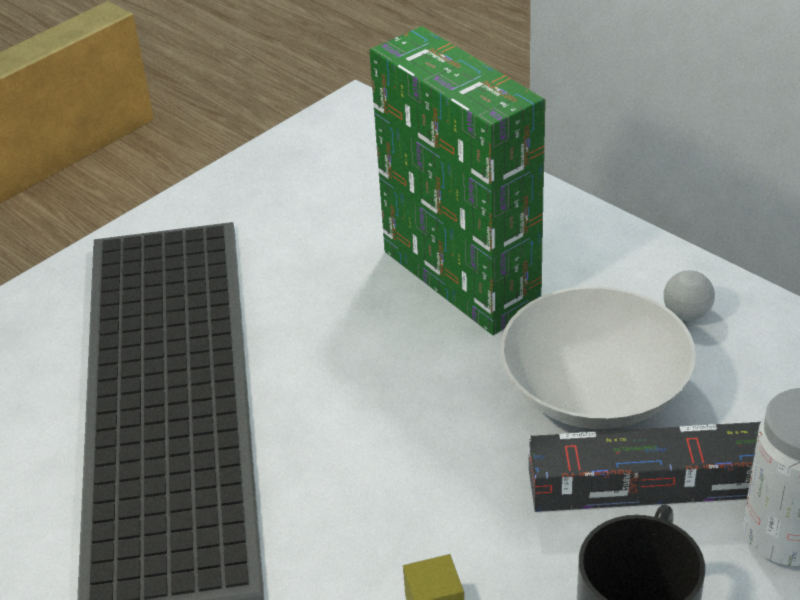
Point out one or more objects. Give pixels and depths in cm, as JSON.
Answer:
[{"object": "bowl", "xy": [597, 356], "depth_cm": 115.2}, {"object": "box", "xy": [460, 175], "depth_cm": 111.1}]

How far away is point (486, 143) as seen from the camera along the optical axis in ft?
3.477

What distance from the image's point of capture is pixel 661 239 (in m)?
1.271

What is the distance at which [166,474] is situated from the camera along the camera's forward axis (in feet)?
3.492

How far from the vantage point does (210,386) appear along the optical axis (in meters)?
1.131

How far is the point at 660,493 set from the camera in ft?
3.368

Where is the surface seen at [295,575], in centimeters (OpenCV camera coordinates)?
(-7.5, 19.8, 100.3)

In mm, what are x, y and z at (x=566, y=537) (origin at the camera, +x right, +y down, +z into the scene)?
(121, 173, 1016)

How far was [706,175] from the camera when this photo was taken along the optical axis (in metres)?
1.636

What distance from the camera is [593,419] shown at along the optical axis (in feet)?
3.426

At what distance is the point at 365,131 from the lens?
142.7 centimetres

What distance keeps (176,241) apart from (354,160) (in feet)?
0.697

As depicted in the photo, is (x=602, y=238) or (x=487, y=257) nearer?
(x=487, y=257)

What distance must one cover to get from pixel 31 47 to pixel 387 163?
1.890 m

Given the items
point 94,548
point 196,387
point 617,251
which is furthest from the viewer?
point 617,251

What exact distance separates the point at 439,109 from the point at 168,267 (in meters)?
0.309

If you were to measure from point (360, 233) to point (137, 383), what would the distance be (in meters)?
0.273

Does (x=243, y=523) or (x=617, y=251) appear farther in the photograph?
(x=617, y=251)
